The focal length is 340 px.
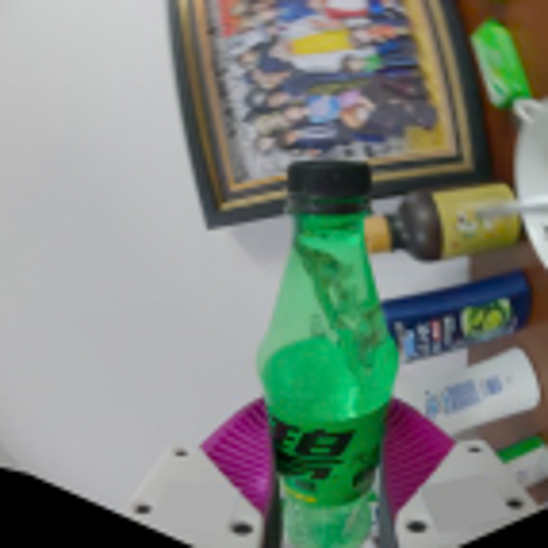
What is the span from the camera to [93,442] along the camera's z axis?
2.273 ft

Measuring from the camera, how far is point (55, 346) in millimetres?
593

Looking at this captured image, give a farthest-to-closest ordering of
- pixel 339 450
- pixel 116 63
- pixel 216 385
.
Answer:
pixel 216 385, pixel 116 63, pixel 339 450

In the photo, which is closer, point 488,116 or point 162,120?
point 488,116

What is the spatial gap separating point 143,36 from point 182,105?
0.185m

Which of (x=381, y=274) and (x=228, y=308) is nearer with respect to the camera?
(x=381, y=274)

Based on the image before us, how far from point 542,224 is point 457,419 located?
0.239 m

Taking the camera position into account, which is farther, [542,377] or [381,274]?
[381,274]

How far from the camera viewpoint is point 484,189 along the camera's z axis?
27.1 centimetres

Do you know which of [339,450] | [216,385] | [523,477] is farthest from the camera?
[216,385]

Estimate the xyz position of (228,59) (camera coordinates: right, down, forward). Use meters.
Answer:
(-0.068, -0.265, 0.354)

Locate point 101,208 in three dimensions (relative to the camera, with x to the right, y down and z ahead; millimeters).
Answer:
(-284, -102, 485)

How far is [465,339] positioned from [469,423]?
0.097 metres

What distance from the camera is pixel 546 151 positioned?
128 mm

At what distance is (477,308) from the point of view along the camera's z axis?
0.952 feet

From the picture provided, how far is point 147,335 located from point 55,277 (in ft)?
0.725

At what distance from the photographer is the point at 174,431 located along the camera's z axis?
2.072 ft

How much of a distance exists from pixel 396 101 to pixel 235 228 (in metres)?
0.274

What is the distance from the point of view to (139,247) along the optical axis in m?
0.500

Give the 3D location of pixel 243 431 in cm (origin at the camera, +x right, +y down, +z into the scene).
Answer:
(-1.3, 5.8, 11.4)

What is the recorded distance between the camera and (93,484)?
795 mm

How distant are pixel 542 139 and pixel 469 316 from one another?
0.211m

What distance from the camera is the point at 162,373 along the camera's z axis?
1.896 feet
